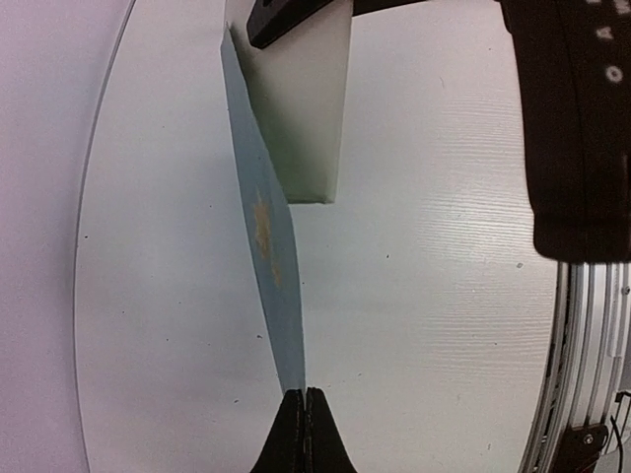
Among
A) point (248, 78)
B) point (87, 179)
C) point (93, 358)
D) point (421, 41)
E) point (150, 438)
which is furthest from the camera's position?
point (87, 179)

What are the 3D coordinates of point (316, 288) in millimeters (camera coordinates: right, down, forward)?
(12, 66, 384)

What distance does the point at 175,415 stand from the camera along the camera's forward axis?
41.0 cm

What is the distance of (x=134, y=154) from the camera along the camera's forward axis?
0.466m

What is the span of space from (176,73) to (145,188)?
7.50 inches

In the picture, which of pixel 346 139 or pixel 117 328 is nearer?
pixel 346 139

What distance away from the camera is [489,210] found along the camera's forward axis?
1.145 ft

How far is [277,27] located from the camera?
0.097m

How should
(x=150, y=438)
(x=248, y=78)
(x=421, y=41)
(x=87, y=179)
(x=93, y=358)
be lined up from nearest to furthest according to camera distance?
(x=248, y=78), (x=421, y=41), (x=150, y=438), (x=93, y=358), (x=87, y=179)

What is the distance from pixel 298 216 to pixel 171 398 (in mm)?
318

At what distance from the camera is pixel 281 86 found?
10.9cm

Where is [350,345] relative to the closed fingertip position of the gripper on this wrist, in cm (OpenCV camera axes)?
(5.1, 7.9, 27.6)

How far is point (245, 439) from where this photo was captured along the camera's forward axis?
385 millimetres

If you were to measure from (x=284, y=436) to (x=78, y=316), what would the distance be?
0.562 metres

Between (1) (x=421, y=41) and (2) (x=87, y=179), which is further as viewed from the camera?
(2) (x=87, y=179)

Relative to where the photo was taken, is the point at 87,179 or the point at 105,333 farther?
the point at 87,179

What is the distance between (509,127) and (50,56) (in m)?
0.693

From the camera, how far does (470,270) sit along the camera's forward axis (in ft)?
1.141

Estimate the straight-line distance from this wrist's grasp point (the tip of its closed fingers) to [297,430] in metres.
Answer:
0.024

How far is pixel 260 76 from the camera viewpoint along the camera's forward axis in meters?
0.117

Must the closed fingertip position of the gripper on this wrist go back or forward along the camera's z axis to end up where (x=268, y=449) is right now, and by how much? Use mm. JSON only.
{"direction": "back", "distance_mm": 31}

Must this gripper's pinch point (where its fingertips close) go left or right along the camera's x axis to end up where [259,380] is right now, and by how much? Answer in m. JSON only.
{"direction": "left", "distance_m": 0.058}

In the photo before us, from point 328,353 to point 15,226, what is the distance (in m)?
0.485

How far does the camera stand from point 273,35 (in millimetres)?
102

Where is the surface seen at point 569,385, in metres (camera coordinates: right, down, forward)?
(0.324, 0.191, 0.293)

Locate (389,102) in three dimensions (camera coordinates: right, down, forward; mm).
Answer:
(104, -158, 386)

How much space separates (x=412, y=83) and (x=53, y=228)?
0.586m
